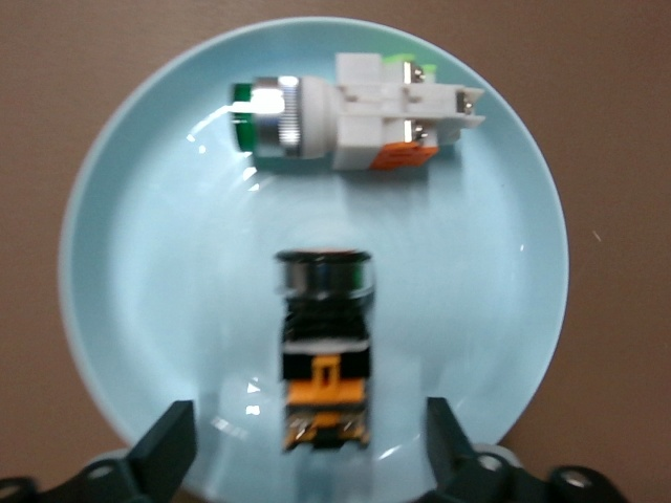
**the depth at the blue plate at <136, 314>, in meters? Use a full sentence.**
The camera sees the blue plate at <136, 314> at a depth of 0.156 meters.

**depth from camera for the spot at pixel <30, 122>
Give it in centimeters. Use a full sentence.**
The camera is separated from the spot at pixel <30, 122> by 15.4 centimeters.

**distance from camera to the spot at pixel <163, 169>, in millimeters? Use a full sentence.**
The estimated depth of the spot at pixel <163, 169> from the camera is 153 millimeters.

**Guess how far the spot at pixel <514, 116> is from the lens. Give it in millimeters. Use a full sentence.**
From where the picture was taken, the spot at pixel <514, 116> is about 150 millimeters away.

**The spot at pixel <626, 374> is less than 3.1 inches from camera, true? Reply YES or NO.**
NO.

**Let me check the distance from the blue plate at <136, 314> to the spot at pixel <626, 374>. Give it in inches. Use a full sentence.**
A string stretched from the blue plate at <136, 314> to the spot at pixel <626, 374> would measure 8.2 inches.

